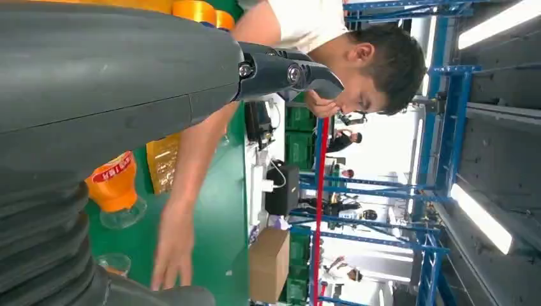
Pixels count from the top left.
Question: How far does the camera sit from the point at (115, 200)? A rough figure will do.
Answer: 36cm.

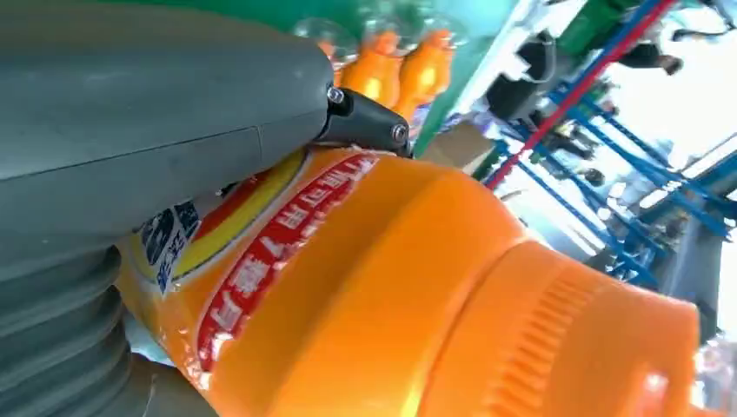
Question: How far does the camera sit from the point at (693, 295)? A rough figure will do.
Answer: 294cm.

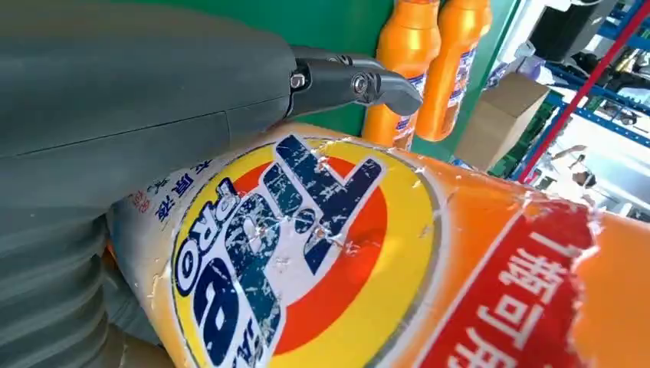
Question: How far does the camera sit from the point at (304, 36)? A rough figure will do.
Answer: 33cm.

